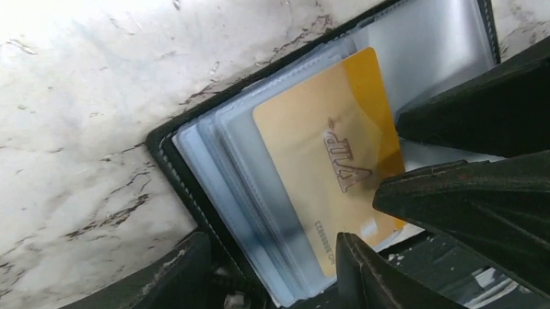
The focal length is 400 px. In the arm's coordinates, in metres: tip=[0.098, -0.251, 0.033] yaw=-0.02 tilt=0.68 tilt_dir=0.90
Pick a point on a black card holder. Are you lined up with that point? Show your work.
Black card holder: pixel (228, 256)
Going straight down, the gripper lands at: (257, 224)
Gap right in the picture ≈ -0.012 m
Gap up in the picture ≈ -0.013 m
Picture right, in the arm's axes = (cos(yaw), sin(yaw)) = (cos(-0.02), sin(-0.02)) = (1.000, -0.020)
Picture up, in the arm's axes = (-sin(yaw), cos(yaw)) = (0.020, 1.000)
Move = gap right · picture right + gap up · picture up = -0.012 · (1.000, -0.020) + (-0.013) · (0.020, 1.000) = (-0.012, -0.013) m
Goal = tip + move = (0.098, -0.251) + (-0.012, -0.013) = (0.086, -0.264) m
Distance to move = √((-0.012)² + (-0.013)²) = 0.018 m
Lined up (within 0.02 m)? 0.018 < 0.02, so yes
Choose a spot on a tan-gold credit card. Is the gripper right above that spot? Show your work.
Tan-gold credit card: pixel (323, 122)
Going straight down, the gripper lands at: (257, 224)
Gap right in the picture ≈ 0.029 m
Gap up in the picture ≈ 0.040 m
Picture right, in the arm's axes = (cos(yaw), sin(yaw)) = (cos(-0.02), sin(-0.02)) = (1.000, -0.020)
Picture up, in the arm's axes = (-sin(yaw), cos(yaw)) = (0.020, 1.000)
Move = gap right · picture right + gap up · picture up = 0.029 · (1.000, -0.020) + 0.040 · (0.020, 1.000) = (0.030, 0.039) m
Goal = tip + move = (0.098, -0.251) + (0.030, 0.039) = (0.128, -0.212) m
Distance to move = √(0.030² + 0.039²) = 0.049 m
Lined up (within 0.02 m)? 0.049 ≥ 0.02, so no
